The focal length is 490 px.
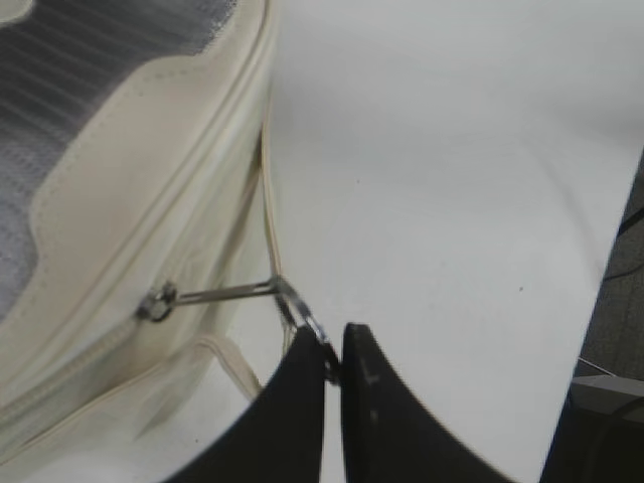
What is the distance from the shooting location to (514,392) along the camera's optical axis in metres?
0.237

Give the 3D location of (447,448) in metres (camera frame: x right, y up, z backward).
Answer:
(0.017, -0.031, -0.070)

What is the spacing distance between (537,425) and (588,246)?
98 millimetres

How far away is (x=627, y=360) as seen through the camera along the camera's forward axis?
1.018 metres

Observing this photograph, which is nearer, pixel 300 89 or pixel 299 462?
pixel 299 462

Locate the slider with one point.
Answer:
(156,299)

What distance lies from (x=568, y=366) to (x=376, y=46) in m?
0.206

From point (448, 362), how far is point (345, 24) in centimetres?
20.6

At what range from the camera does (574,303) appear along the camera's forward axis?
0.255 meters

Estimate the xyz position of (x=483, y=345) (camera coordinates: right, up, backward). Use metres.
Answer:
(0.077, -0.058, -0.242)

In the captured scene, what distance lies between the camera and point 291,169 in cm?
27.2

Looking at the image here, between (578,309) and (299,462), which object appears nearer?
(299,462)

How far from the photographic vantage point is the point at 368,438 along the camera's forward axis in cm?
7.3

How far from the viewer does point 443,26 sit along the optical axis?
0.309 m

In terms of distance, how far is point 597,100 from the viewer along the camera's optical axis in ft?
0.988

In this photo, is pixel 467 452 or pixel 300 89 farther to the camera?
pixel 300 89

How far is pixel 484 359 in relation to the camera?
0.788 feet

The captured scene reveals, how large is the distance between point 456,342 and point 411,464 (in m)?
0.185
